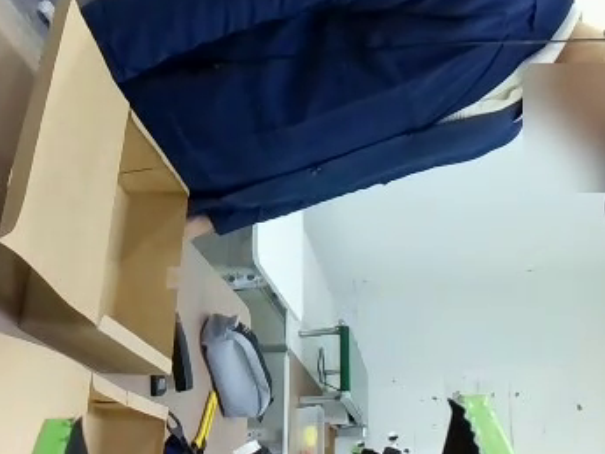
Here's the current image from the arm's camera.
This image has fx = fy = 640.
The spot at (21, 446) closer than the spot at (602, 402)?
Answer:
Yes
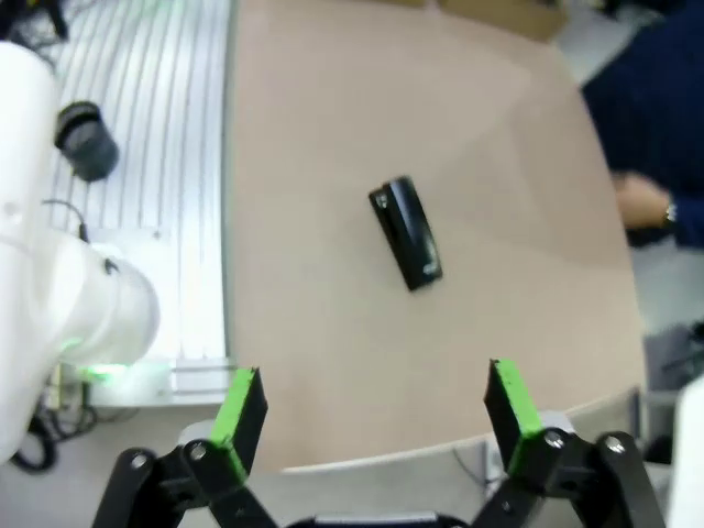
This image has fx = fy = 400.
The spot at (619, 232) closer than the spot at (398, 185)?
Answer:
No
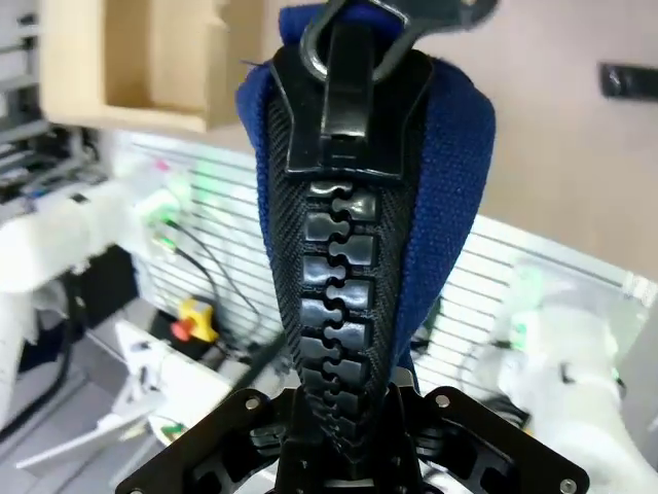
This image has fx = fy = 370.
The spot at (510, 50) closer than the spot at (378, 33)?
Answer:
No
